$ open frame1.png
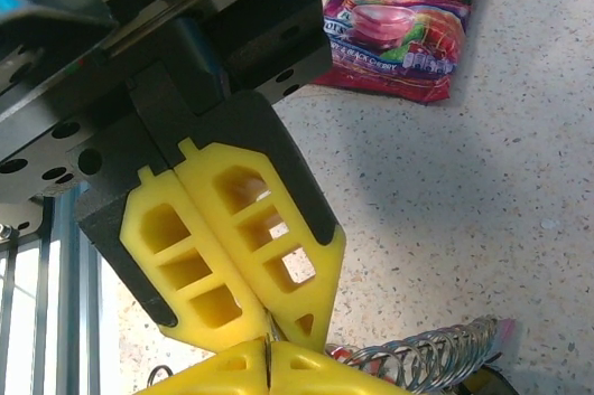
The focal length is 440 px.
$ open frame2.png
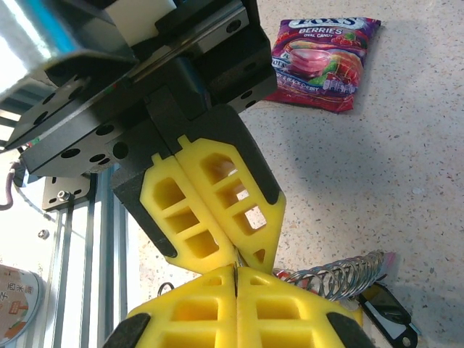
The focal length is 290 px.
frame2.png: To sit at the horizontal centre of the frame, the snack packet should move left.
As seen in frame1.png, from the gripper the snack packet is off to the right.
